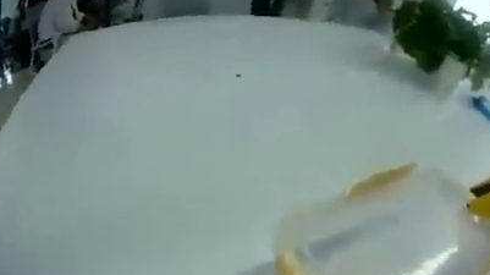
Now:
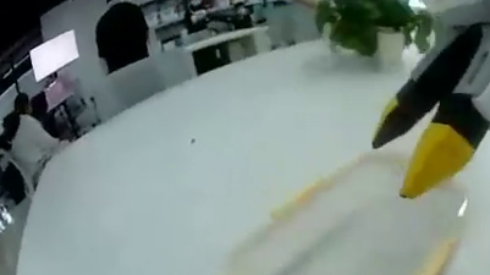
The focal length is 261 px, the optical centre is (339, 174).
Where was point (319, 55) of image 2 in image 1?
[377, 48]
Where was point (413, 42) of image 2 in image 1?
[470, 77]
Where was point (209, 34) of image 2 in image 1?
out of view
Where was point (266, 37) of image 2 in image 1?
[325, 7]
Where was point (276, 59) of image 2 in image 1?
[337, 34]
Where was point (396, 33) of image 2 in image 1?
[461, 63]
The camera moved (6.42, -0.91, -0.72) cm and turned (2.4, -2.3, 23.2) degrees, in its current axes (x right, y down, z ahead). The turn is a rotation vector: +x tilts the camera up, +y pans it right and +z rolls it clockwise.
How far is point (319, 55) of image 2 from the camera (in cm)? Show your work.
Match in image 1: (377, 48)
Lens distortion: too large to triangulate
Depth ≈ 94.2 cm
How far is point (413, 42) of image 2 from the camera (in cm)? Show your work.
Match in image 1: (470, 77)
Lens distortion: too large to triangulate
Depth ≈ 71.7 cm
